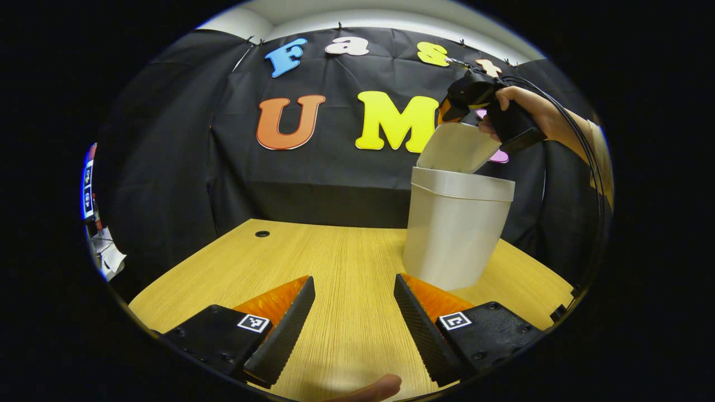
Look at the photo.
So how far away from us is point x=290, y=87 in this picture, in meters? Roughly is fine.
0.55 meters
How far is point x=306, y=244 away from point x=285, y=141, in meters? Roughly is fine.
0.44 meters
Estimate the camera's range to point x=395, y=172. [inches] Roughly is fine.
25 inches
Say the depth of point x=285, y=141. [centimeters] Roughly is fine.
60 centimeters
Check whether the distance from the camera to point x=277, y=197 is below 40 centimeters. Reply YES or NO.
NO
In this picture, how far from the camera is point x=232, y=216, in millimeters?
659 millimeters
